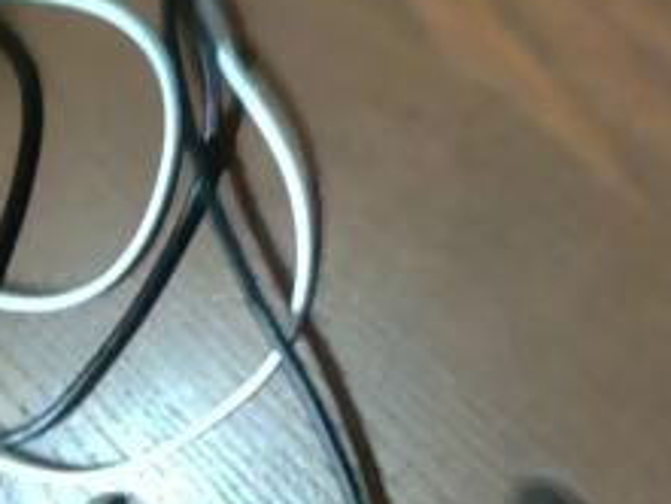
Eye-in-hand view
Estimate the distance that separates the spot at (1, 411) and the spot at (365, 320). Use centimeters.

around 10.6 cm

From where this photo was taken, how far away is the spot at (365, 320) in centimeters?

around 24.9 cm

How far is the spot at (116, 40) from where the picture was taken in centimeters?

around 27.2 cm

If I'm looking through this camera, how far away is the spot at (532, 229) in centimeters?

around 24.1 cm

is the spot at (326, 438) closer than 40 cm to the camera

yes

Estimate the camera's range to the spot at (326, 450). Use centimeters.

around 24.8 cm

